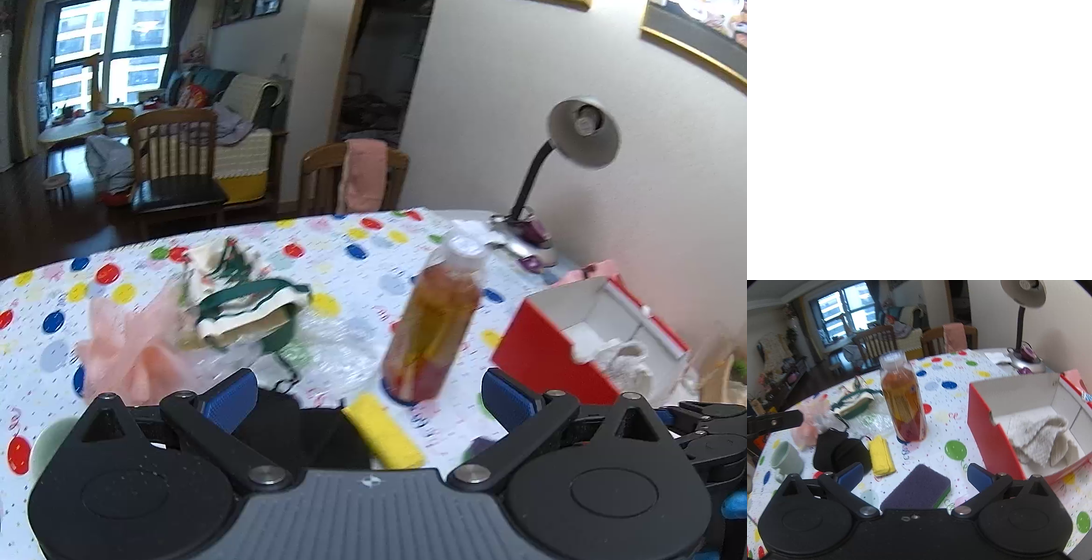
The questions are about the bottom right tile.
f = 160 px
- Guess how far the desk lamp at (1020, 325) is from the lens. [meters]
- 0.420 m
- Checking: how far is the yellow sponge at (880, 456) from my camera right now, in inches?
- 11.6 in
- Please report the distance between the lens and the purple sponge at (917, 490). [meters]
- 0.232 m
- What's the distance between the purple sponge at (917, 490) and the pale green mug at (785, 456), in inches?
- 11.8 in
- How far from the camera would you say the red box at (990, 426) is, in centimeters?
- 22.4 cm
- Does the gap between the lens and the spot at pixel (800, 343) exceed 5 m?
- no
